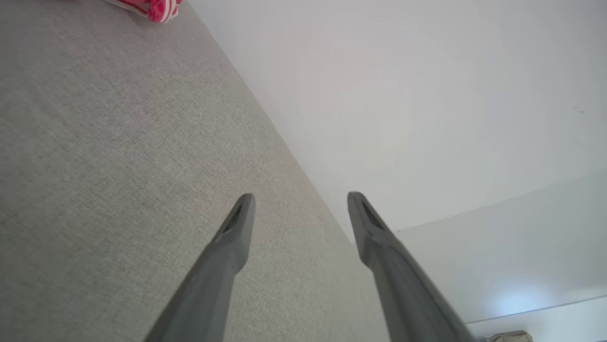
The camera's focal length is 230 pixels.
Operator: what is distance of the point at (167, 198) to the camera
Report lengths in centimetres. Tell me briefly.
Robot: From the viewpoint of this photo, the point at (167, 198) is 17.9cm away.
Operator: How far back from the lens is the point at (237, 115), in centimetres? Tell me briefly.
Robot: The distance between the lens and the point at (237, 115) is 30.7cm.
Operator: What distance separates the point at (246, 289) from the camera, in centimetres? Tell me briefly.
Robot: The point at (246, 289) sits 20.8cm from the camera.
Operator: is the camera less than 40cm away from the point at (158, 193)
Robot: Yes.
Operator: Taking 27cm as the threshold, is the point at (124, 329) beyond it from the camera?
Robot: No.
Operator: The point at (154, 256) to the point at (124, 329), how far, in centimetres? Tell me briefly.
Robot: The direct distance between the point at (154, 256) and the point at (124, 329) works out to 4.3cm.
